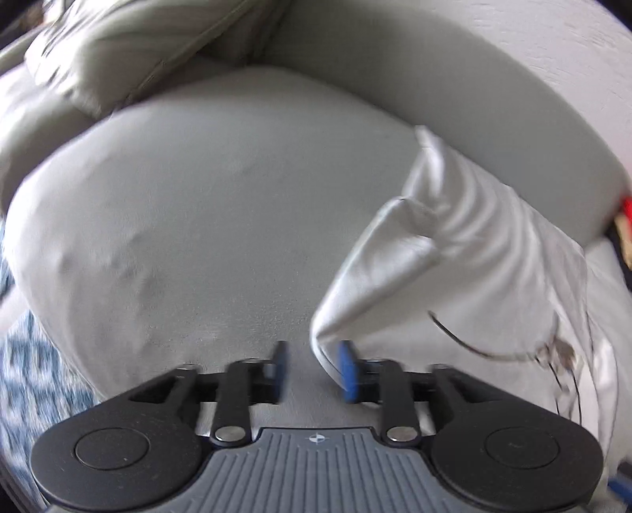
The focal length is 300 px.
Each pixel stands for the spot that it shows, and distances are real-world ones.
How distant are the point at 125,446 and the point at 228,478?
0.026 meters

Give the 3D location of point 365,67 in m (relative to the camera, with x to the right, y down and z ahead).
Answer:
(0.091, -0.418, 0.467)

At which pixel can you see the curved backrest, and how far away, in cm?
(454, 91), 43.2 cm

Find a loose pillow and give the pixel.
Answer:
(130, 47)

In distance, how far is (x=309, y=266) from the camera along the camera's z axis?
22.2cm

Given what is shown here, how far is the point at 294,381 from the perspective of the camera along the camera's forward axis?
0.170 metres

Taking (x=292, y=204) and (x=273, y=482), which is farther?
(x=292, y=204)

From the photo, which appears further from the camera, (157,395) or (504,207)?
(504,207)

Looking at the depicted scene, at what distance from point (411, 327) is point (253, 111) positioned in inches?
13.11

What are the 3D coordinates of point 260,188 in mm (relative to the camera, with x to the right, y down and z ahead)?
(-55, -83, 261)

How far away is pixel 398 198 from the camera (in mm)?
315

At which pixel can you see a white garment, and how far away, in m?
(466, 260), 0.300 m

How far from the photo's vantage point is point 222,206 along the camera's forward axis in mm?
234

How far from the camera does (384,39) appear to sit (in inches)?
16.83

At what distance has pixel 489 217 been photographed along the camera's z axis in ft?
1.207

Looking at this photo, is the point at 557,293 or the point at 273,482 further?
the point at 557,293

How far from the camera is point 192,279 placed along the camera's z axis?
187mm

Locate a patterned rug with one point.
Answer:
[28, 355]

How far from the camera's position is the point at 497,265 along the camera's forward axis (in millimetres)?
316

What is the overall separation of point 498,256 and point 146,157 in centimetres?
42.8

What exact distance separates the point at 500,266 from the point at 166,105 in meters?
0.490
